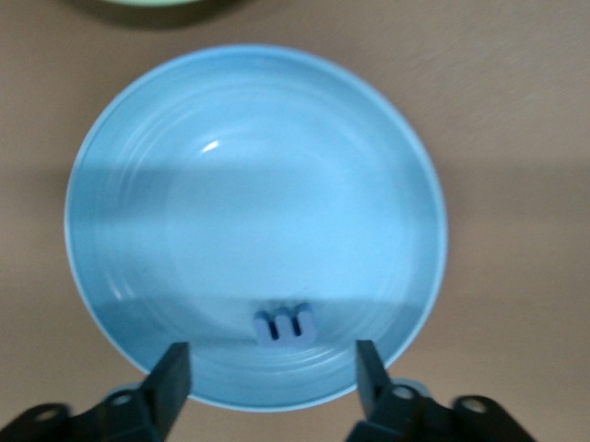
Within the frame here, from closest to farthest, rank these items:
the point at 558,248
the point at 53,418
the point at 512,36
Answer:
the point at 53,418, the point at 512,36, the point at 558,248

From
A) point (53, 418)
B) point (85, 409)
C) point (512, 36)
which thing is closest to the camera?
point (53, 418)

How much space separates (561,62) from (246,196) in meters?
0.173

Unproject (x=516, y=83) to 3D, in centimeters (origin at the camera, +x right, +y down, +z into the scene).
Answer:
(11.1, -7.0, 17.8)

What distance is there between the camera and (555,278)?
0.204m

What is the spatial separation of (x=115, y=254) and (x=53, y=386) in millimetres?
126

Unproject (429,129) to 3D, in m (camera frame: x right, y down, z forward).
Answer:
(0.069, -0.049, 0.187)

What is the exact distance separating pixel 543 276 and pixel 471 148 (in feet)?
0.288

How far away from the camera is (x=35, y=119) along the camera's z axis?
20.9 cm

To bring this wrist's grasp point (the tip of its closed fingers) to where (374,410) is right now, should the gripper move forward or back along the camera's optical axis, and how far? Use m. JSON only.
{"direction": "back", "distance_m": 0.061}

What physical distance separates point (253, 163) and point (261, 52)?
0.187 ft

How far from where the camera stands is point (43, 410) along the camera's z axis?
10.0cm

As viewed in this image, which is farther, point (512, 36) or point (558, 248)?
point (558, 248)

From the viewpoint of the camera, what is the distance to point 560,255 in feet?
0.656

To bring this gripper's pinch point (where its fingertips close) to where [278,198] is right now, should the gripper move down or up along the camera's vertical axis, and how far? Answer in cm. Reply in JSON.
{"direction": "up", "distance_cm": 7.3}

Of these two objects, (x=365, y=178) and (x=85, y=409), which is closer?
(x=365, y=178)

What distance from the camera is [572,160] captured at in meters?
0.186

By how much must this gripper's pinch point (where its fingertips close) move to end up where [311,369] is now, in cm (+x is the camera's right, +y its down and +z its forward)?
(1.9, 3.0, 5.2)

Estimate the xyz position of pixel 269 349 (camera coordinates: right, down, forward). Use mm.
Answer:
(-17, 78, 218)

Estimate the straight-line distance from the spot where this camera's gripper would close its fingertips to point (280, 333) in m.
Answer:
0.051

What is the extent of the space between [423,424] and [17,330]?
269 millimetres

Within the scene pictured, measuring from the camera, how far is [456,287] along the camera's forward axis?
0.208 metres

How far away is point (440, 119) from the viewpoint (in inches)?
7.28

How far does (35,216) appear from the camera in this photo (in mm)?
224

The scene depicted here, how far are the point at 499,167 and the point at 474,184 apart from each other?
0.015 m

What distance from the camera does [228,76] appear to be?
0.178 m
